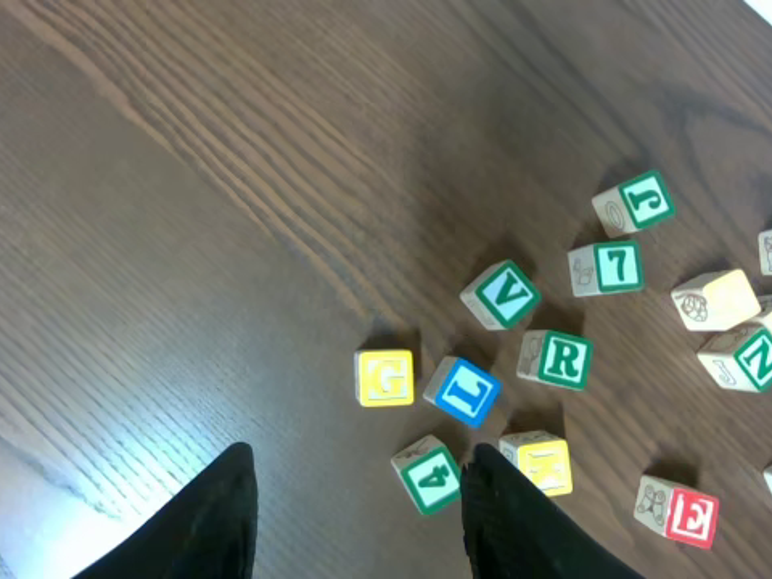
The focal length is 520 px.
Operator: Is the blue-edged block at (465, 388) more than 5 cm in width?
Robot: no
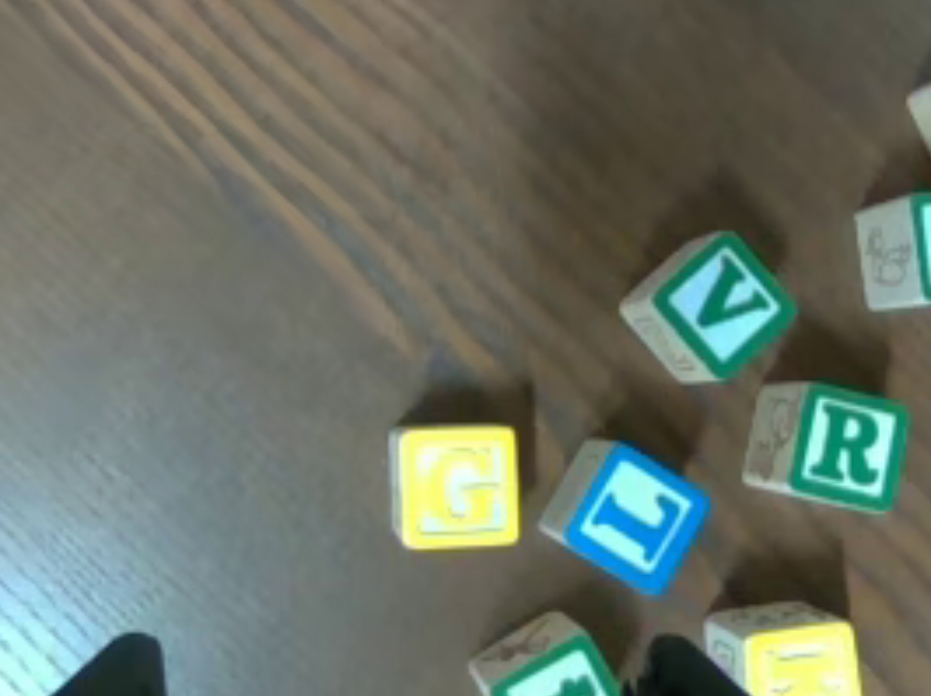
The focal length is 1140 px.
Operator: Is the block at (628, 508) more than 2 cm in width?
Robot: yes
